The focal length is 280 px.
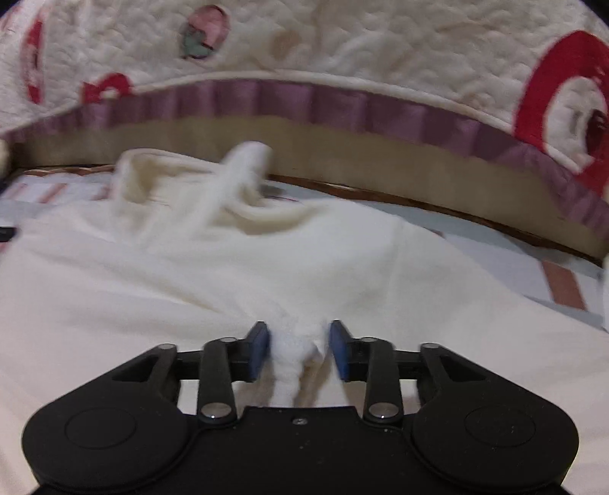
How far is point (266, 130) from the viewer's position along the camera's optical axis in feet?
1.027

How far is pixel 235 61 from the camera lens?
25.4cm

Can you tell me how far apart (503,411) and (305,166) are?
33.2 centimetres

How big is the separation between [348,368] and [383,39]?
28.0 centimetres

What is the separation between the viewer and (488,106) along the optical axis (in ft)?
0.676

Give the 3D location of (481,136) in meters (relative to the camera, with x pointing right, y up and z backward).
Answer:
(0.189, 0.131, -0.230)

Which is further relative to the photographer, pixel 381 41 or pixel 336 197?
pixel 336 197

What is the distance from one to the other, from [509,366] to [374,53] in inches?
12.15

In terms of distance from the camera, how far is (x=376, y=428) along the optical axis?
53mm

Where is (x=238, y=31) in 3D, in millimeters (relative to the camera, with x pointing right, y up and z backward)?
(-67, 251, -226)

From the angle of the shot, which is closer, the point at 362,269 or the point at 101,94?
the point at 362,269

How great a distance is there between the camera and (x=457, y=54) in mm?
185

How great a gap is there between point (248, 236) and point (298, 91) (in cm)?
16.7

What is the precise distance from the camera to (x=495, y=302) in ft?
0.659

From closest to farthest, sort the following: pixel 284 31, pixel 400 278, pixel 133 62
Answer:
1. pixel 400 278
2. pixel 284 31
3. pixel 133 62

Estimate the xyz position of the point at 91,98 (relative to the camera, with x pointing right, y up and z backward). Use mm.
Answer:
(-320, 251, -288)

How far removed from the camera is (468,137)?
0.237 m

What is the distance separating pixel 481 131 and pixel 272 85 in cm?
22.9

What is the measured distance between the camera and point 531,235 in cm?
28.3

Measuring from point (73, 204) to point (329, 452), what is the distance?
443 millimetres

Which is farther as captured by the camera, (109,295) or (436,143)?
(436,143)

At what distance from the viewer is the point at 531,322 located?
196mm

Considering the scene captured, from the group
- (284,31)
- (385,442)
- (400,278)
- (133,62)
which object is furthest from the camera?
(133,62)
